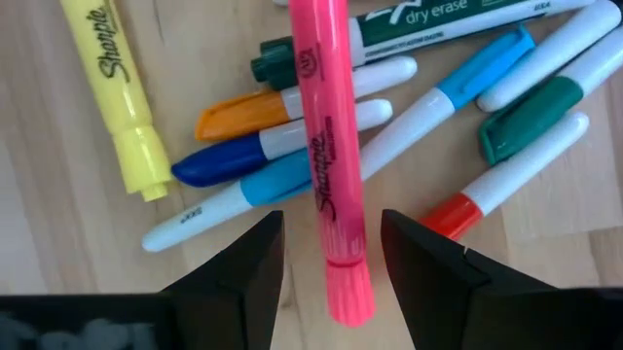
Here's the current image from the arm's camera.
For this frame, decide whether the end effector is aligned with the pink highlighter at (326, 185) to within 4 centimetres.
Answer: yes
